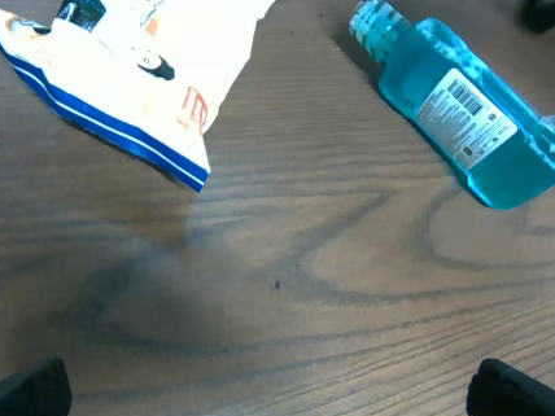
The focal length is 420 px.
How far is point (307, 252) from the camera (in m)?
0.253
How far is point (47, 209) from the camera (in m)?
0.216
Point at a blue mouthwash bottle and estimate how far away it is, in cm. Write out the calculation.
Pixel: (511, 150)
Edges: (425, 134), (485, 64)
Size in the image = √((485 - 425)² + (134 - 64)²) = 92 px
Actual size ≈ 5.9 cm
Distance from the camera = focal length × actual size / size in the image = 420 × 5.9 / 92 = 26.9 cm
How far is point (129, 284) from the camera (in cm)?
21.5
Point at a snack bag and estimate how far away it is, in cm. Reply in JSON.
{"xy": [132, 64], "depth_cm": 18.8}
